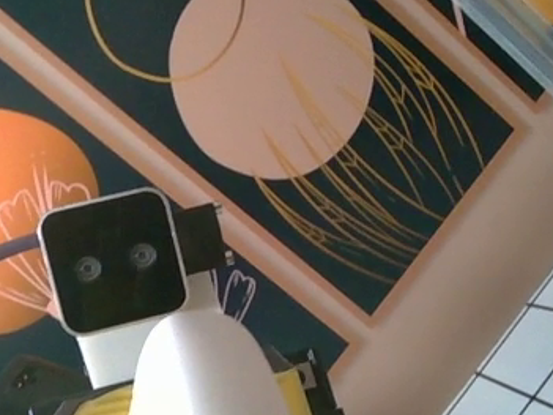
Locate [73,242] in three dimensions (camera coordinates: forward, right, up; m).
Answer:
(0.192, -0.064, -0.011)

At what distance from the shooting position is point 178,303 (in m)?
0.198

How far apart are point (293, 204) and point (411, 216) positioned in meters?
0.154

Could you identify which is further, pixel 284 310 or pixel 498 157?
pixel 498 157

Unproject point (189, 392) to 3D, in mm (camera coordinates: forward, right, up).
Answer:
(89, -13, -27)

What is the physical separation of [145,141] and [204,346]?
65.8 centimetres

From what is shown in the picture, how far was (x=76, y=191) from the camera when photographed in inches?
27.89

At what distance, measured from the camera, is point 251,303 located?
752 mm

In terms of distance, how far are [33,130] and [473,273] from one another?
0.568 meters

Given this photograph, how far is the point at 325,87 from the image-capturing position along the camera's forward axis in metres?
0.786

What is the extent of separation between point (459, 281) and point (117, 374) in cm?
67.4

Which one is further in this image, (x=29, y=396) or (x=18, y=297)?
(x=18, y=297)

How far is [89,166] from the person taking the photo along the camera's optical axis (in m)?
0.713

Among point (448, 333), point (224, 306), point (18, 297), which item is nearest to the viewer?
point (18, 297)

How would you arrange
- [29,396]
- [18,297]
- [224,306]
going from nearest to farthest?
[29,396] < [18,297] < [224,306]

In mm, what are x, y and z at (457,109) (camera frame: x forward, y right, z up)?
(824, 228, 122)

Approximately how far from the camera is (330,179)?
782 millimetres

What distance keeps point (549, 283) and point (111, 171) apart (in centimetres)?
52.3

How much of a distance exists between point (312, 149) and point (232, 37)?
0.165 metres

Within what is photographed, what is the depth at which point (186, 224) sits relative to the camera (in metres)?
0.208

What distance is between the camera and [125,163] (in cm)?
72.4

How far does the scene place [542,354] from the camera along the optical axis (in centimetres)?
65.8

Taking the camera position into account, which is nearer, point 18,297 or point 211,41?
point 18,297
